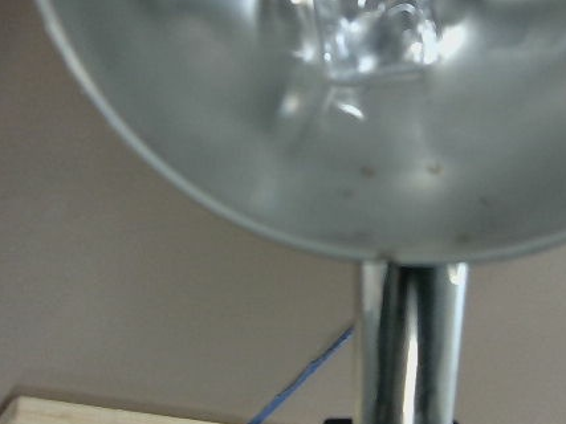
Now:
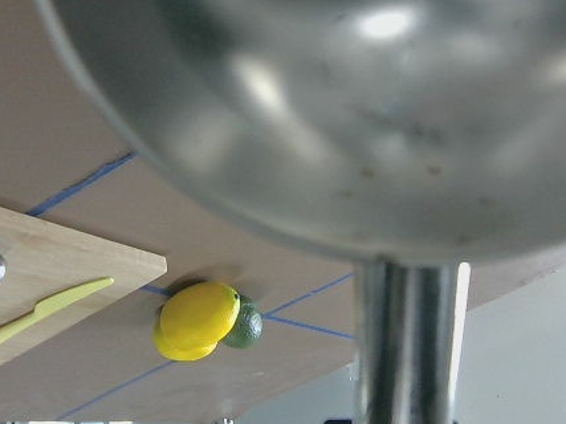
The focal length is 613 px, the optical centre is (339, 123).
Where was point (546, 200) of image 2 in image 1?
moved
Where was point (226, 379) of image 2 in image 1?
out of view
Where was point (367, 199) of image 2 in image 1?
moved
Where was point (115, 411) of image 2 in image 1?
out of view
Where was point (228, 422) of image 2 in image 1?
out of view
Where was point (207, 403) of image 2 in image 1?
out of view
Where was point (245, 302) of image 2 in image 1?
out of view
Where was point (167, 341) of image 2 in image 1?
out of view
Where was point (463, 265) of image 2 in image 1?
on the gripper
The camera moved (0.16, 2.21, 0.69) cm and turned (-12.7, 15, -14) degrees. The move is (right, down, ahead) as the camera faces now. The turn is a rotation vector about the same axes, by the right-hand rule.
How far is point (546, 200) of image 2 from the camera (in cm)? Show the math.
Same point in image 1: it moved, so can't triangulate
Estimated depth ~ 10.5 cm
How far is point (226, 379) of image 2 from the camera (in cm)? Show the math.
Same point in image 1: out of view, so can't triangulate
Estimated depth ~ 100.6 cm
